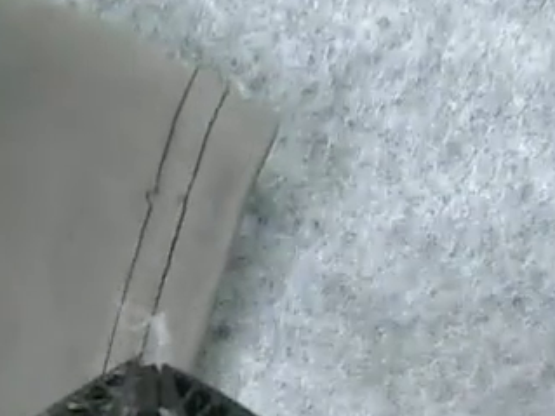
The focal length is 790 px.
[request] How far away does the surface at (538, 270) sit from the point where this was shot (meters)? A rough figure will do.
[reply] 0.19
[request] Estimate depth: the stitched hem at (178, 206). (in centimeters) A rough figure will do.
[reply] 17
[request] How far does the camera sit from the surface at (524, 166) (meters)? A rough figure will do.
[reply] 0.19
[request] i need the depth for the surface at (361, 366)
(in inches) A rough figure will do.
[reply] 7
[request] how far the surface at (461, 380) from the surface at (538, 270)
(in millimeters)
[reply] 32
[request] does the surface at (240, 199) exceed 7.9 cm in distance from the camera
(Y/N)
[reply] Y
